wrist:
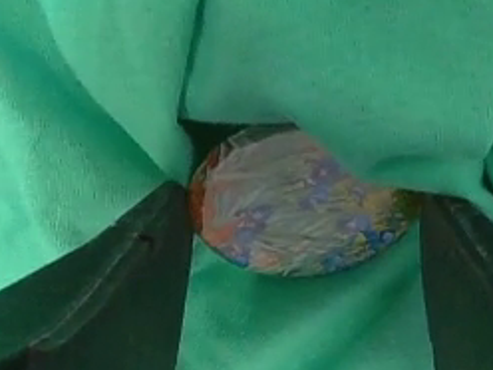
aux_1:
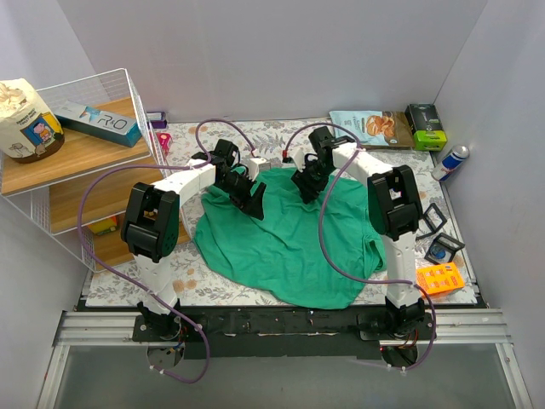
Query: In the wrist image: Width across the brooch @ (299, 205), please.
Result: Around 36 millimetres across.
